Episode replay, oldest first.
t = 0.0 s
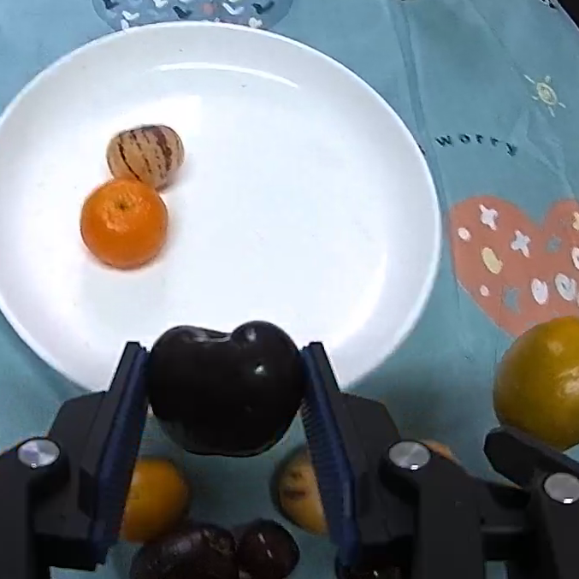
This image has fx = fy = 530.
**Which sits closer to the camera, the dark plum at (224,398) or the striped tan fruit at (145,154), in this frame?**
the dark plum

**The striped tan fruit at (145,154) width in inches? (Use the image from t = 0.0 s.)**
1.6 inches

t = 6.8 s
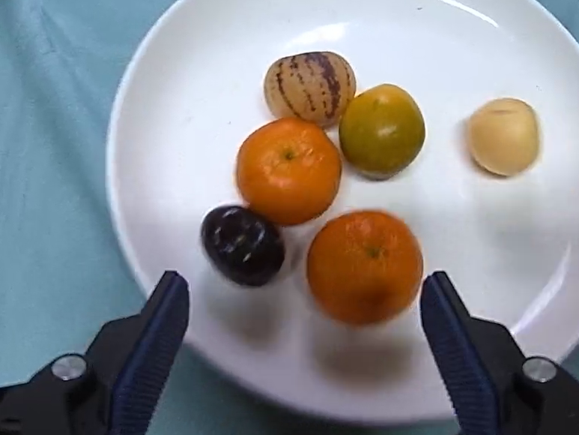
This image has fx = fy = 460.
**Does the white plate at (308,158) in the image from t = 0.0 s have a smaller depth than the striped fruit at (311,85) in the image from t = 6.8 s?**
nope

